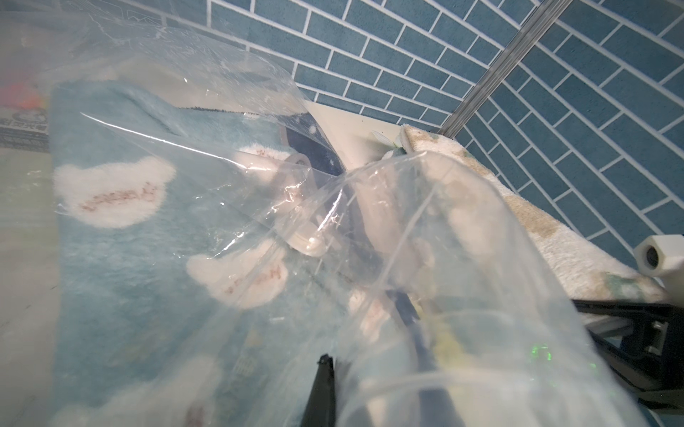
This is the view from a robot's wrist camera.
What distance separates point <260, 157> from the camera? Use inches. It's roughly 8.7in from the lens.
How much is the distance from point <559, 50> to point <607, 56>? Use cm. I'd say 8.2cm.
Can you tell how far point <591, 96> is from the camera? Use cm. Depth: 45.7cm.
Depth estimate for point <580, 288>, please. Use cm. That's 25.6cm.
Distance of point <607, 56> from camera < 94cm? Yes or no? Yes.
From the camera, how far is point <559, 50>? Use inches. The depth is 19.5in.
